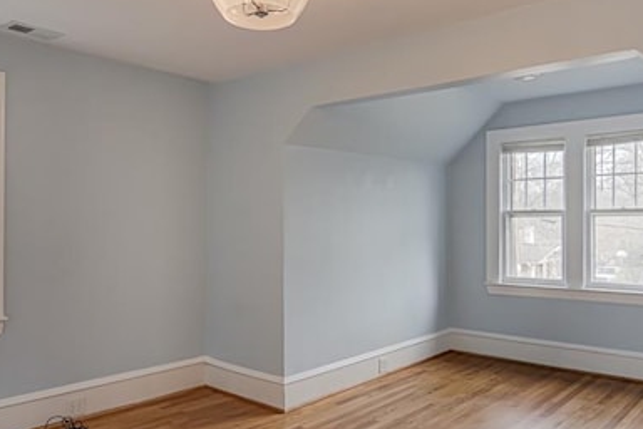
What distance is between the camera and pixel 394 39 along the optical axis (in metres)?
3.59

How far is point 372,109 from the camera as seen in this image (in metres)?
4.57

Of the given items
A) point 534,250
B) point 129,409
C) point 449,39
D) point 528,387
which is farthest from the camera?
point 534,250

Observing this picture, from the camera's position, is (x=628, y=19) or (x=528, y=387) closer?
(x=628, y=19)

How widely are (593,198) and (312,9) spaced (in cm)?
358

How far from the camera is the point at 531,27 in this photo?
306 cm

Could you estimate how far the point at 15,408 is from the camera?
360 centimetres

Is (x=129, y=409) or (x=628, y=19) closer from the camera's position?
(x=628, y=19)

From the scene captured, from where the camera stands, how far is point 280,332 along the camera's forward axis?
4.25 metres

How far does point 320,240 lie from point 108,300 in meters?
1.67

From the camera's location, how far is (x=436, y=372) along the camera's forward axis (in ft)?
17.4

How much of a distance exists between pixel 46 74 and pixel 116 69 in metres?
0.53

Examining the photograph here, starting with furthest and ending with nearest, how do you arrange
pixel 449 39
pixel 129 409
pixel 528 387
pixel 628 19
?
1. pixel 528 387
2. pixel 129 409
3. pixel 449 39
4. pixel 628 19

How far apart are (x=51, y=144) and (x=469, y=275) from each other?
4262 mm

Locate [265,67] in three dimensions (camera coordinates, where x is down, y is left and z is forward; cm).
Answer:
(-110, 42, 429)

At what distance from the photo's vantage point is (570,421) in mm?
4071

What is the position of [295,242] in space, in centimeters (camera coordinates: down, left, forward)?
(21, 20, 435)

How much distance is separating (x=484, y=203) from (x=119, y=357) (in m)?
3.86

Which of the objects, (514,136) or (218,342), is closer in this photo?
(218,342)

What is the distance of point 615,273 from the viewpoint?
528 centimetres

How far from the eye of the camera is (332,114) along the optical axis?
14.1ft

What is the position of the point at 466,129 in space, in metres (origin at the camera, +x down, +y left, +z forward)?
(-0.85, -1.45, 5.82)

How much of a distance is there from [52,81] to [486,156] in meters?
4.17
